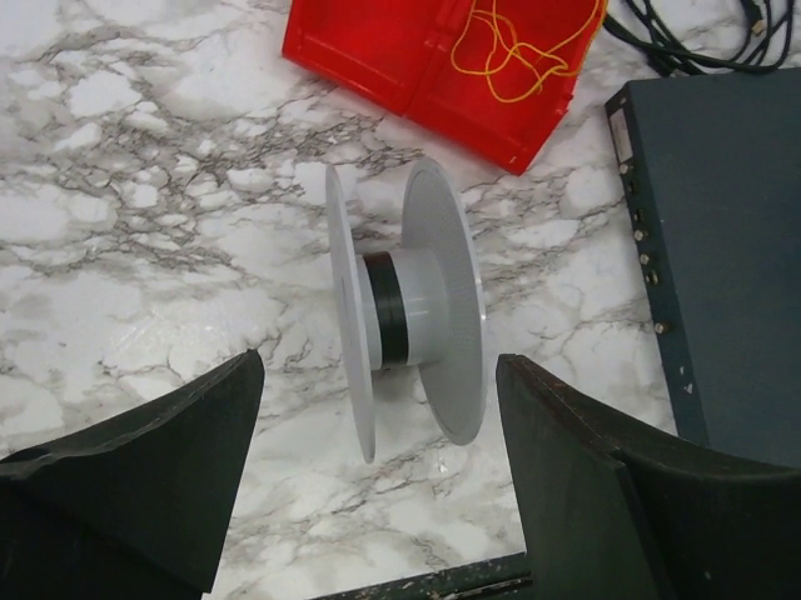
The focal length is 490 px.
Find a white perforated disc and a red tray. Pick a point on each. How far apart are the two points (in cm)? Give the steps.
White perforated disc: at (434, 221), depth ≈ 31.4 cm
Red tray: at (384, 49), depth ≈ 47.1 cm
Difference in the image plane ≈ 19.8 cm
Depth difference = 47.1 − 31.4 = 15.7 cm
Distance = √(difference in the image plane² + depth difference²) = √(19.8² + 15.7²) = 25.3 cm
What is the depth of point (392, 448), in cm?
43.5
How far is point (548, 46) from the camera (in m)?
0.500
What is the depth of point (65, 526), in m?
0.063
